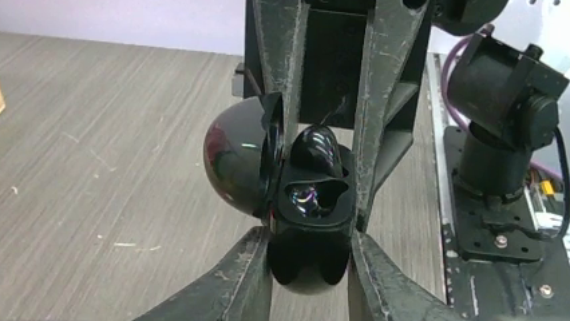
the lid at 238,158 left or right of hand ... left
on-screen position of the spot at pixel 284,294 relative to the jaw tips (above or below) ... below
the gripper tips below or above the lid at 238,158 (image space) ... below
